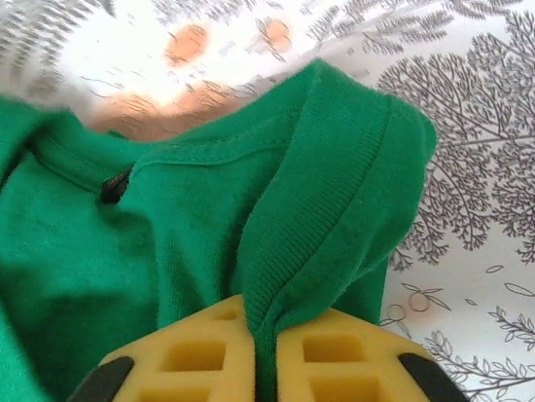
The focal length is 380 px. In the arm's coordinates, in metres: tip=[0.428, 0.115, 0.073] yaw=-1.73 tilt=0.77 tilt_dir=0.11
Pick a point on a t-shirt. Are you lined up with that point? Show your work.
T-shirt: pixel (41, 265)
Going straight down, the gripper lands at: (300, 302)
Offset right in the picture: about -0.081 m
Offset up in the picture: about 0.014 m
Picture right, in the arm's axes = (cos(yaw), sin(yaw)) = (cos(-1.73), sin(-1.73)) = (-0.159, -0.987)
Picture up, in the arm's axes = (-sin(yaw), cos(yaw)) = (0.987, -0.159)
Move = offset right * picture right + offset up * picture up = -0.081 * (-0.159, -0.987) + 0.014 * (0.987, -0.159) = (0.027, 0.078) m
Goal = tip + move = (0.428, 0.115) + (0.027, 0.078) = (0.455, 0.193) m
Distance to move = sqrt(0.027^2 + 0.078^2) = 0.083 m
Lined up (within 0.02 m)? 0.083 >= 0.02, so no
